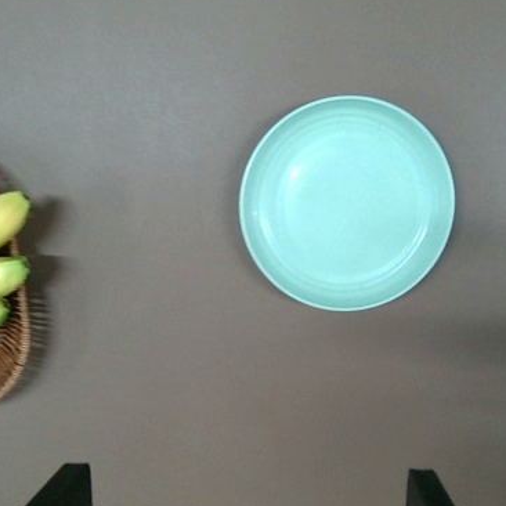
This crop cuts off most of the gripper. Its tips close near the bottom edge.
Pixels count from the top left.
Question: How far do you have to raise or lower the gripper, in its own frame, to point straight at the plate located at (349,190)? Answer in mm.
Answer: up 133 mm

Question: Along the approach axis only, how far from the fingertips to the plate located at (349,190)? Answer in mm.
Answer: 364 mm

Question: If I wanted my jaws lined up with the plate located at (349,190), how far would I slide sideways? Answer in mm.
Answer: right 72 mm

